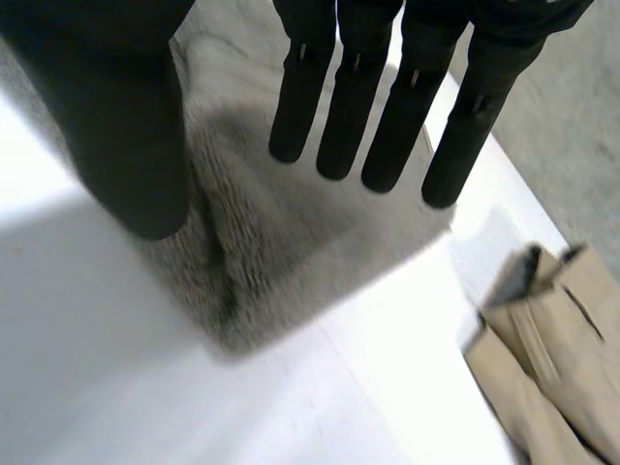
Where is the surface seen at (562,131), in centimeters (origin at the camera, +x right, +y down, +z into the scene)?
(37.6, -14.4, 55.5)

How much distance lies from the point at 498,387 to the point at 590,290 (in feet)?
0.449

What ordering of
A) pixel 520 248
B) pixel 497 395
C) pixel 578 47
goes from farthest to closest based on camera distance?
pixel 578 47 → pixel 520 248 → pixel 497 395

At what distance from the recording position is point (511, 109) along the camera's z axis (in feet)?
1.924

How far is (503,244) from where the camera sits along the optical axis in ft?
1.305

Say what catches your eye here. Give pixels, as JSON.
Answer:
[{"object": "towel", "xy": [282, 243]}]

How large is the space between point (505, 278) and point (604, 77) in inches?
14.17

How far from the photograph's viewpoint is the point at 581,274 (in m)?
0.335

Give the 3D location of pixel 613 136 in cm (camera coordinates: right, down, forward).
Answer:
(42.4, -12.9, 52.2)

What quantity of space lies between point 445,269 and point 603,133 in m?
0.406

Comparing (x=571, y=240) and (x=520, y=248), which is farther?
(x=571, y=240)

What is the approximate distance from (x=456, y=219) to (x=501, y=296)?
0.264 ft

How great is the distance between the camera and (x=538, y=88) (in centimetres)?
55.6

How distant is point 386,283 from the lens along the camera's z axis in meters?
0.267

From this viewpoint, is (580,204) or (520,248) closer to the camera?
(520,248)

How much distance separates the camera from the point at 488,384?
28.1cm

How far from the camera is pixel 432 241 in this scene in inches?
12.45

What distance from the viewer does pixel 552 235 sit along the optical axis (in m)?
0.559
